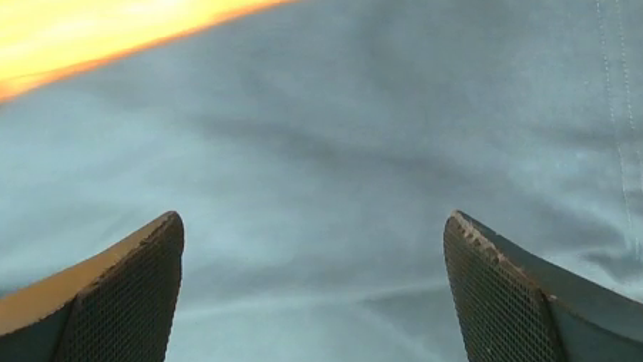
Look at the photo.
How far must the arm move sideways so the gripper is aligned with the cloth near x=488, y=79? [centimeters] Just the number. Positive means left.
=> -6.9
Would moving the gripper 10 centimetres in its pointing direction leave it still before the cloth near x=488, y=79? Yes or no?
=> No
